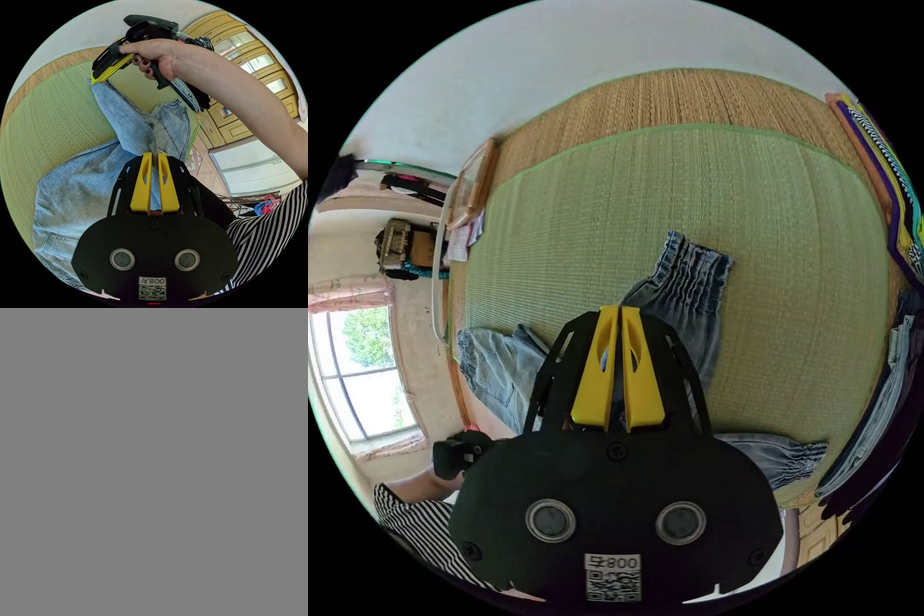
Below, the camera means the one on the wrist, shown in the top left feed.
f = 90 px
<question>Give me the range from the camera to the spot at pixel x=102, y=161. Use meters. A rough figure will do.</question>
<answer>around 0.19 m</answer>
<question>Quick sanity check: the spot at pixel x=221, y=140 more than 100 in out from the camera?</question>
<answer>no</answer>
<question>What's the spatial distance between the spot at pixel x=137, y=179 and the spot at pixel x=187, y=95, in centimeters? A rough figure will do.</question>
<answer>around 58 cm</answer>
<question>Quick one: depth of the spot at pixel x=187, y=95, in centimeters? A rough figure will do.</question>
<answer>around 46 cm</answer>
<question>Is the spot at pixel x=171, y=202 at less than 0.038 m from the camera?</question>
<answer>no</answer>
